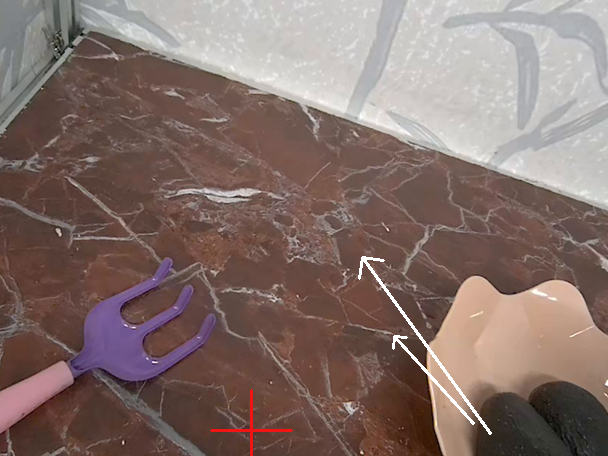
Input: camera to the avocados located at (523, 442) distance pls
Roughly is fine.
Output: 14 inches
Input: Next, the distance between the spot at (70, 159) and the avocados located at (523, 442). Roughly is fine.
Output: 17 inches
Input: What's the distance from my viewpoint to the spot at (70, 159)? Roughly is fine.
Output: 18 inches
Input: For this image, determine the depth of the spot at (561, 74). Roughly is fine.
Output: 24 inches
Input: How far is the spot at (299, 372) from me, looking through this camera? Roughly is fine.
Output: 16 inches
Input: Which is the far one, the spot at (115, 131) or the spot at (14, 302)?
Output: the spot at (115, 131)
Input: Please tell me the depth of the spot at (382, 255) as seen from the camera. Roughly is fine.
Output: 20 inches
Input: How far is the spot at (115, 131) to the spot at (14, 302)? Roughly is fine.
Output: 8 inches
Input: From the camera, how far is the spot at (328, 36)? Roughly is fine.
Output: 24 inches
